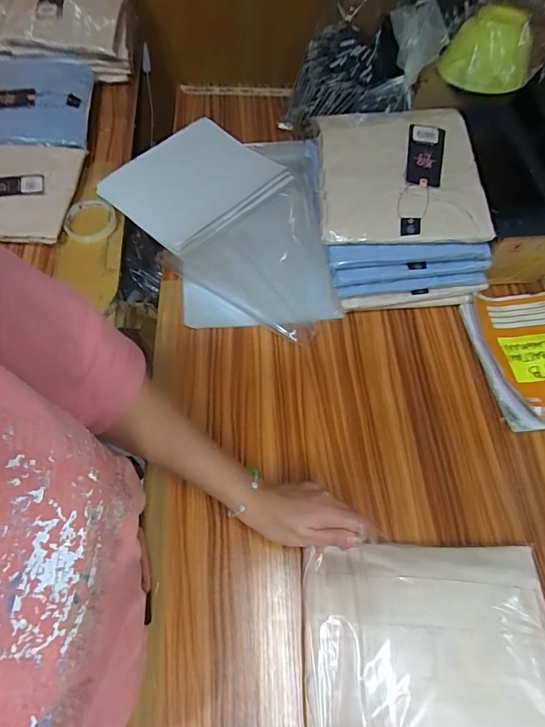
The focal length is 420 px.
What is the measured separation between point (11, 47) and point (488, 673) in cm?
121.8

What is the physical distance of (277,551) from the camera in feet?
1.490

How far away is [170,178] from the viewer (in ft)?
2.381

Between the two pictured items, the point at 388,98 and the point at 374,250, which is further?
the point at 388,98

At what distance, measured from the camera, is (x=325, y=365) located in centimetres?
58.4

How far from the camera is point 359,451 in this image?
0.534 m

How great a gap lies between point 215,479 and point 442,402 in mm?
338

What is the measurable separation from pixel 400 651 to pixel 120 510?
0.310 metres

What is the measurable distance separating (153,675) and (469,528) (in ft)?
1.243

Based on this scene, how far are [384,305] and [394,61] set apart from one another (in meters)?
0.376

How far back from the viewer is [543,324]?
0.620 meters

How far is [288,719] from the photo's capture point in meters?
0.378

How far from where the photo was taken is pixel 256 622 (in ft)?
1.378

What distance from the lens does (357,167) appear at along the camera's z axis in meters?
0.586

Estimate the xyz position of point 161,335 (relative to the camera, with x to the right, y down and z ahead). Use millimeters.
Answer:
(-162, -39, 605)

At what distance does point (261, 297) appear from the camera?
634mm

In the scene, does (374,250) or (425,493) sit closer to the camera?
(425,493)

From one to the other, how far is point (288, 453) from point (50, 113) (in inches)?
29.93

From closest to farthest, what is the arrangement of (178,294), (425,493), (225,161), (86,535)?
(86,535)
(425,493)
(178,294)
(225,161)

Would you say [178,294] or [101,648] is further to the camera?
[178,294]

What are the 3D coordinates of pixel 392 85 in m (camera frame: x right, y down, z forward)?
(0.185, -0.430, 0.698)

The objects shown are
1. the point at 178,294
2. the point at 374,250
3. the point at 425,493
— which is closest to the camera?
the point at 425,493

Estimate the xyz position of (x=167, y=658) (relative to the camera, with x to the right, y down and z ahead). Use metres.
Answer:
(-0.108, 0.300, 0.400)
